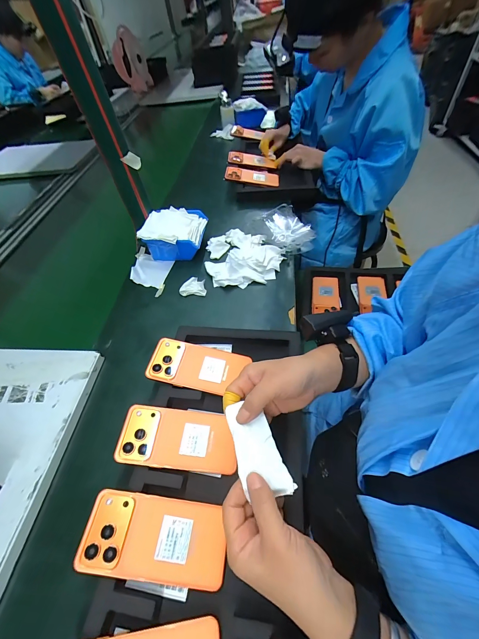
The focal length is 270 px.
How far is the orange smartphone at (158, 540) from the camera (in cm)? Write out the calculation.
Opposite edges: (83, 532), (225, 551)
True span across the line of sight ≈ 16.5 cm
Apparent span = √((225 − 83)² + (551 − 532)²) = 143 px
Depth = focal length × true span ÷ apparent span = 270 × 16.5 ÷ 143 = 31.2 cm
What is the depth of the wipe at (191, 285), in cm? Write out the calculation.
Opposite edges: (179, 290), (206, 290)
True span across the line of sight ≈ 6.0 cm
Apparent span = 206 − 179 = 27 px
Depth = focal length × true span ÷ apparent span = 270 × 6.0 ÷ 27 = 60.0 cm
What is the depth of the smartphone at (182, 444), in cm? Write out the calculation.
Opposite edges: (115, 448), (236, 462)
True span across the line of sight ≈ 17.0 cm
Apparent span = √((236 − 115)² + (462 − 448)²) = 122 px
Depth = focal length × true span ÷ apparent span = 270 × 17.0 ÷ 122 = 37.6 cm
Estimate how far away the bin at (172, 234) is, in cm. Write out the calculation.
Opposite edges: (136, 233), (204, 233)
True span across the line of sight ≈ 16.3 cm
Apparent span = 204 − 136 = 68 px
Depth = focal length × true span ÷ apparent span = 270 × 16.3 ÷ 68 = 64.7 cm
